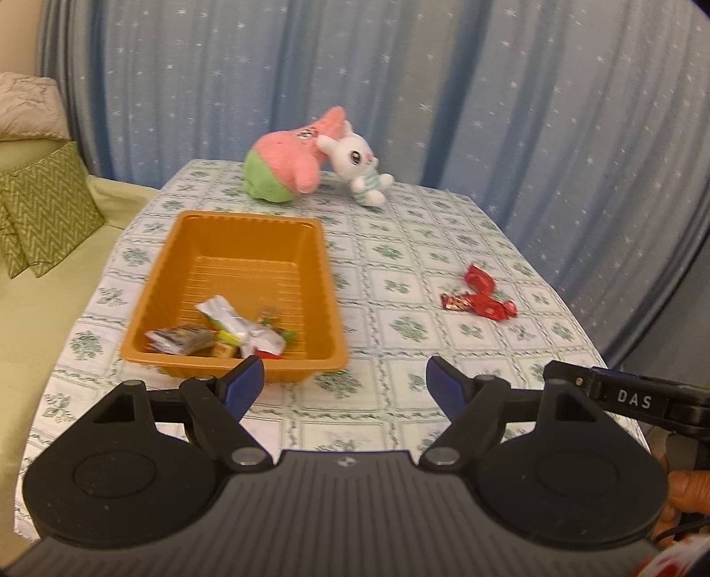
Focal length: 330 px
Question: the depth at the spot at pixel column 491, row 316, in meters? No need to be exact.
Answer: About 0.48 meters from the camera.

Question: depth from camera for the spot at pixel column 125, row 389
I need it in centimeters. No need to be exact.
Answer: Maybe 8 centimeters.

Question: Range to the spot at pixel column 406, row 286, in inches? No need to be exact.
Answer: Roughly 20 inches from the viewpoint.

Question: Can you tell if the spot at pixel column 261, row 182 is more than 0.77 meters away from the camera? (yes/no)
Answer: no

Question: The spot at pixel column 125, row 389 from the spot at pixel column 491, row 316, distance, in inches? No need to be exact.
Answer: approx 20 inches

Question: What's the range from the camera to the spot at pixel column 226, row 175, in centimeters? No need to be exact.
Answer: Roughly 72 centimeters.

